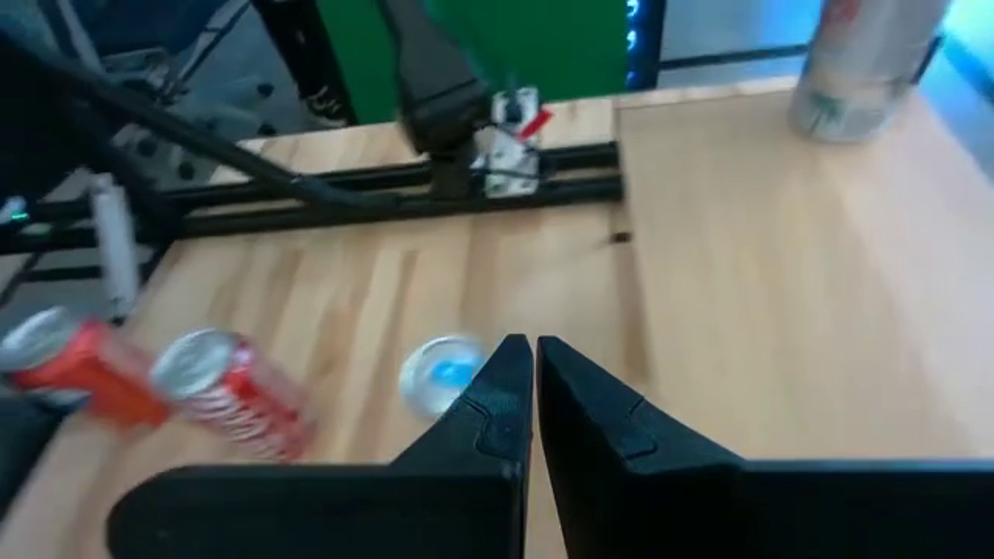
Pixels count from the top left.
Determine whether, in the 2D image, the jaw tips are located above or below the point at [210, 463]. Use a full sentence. In the 2D image, the jaw tips are above the point at [210, 463].
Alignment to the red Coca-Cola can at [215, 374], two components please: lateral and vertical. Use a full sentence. Pointing the fingers straight at the red Coca-Cola can at [215, 374] calls for a shift of 19.0 centimeters to the left and 11.8 centimeters down.
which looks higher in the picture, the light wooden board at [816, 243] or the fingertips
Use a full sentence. In the picture, the light wooden board at [816, 243] appears higher than the fingertips.
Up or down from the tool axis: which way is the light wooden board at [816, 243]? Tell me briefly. Move the gripper down.
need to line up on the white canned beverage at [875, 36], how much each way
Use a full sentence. You point straight at the white canned beverage at [875, 36] after moving 18.9 centimeters to the right and 8.1 centimeters up.
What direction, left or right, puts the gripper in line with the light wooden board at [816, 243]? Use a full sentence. The light wooden board at [816, 243] lies to the gripper's right.
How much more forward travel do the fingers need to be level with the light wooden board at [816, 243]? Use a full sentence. Measured along the approach axis, the fingertips are short of the light wooden board at [816, 243] by 16.8 centimeters.
